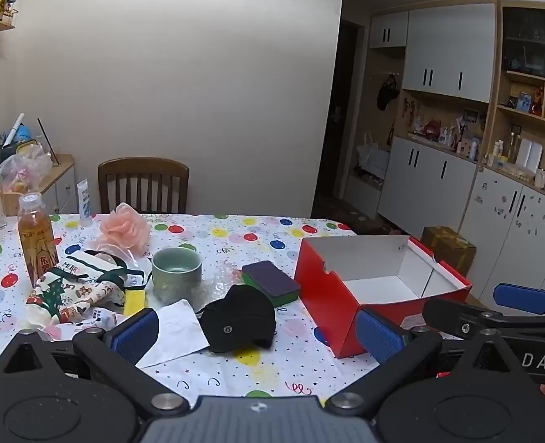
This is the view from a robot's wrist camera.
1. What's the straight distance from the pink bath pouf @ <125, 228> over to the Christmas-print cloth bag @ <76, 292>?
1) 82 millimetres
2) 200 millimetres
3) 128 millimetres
2
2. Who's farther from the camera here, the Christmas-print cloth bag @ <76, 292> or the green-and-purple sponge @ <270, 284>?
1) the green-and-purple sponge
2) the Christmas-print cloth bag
1
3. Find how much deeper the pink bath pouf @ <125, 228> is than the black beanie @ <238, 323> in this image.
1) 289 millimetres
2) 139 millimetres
2
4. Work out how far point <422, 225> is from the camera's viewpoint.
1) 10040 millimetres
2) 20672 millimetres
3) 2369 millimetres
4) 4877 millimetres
3
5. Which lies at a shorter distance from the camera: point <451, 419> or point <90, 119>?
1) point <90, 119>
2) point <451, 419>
2
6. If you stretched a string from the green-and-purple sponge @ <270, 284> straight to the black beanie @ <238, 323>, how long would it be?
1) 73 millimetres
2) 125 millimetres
2
